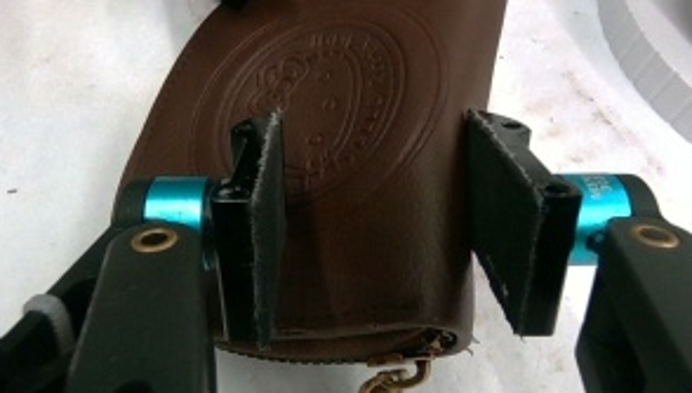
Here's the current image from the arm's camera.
Pixel (349, 180) sits deeper in the scene than pixel (107, 372), by 1.9 inches.
Looking through the camera, pixel (356, 107) is about 4.2 inches away.
Measured in 3D, the distance from pixel (401, 102) to pixel (241, 389) is 2.9 inches.
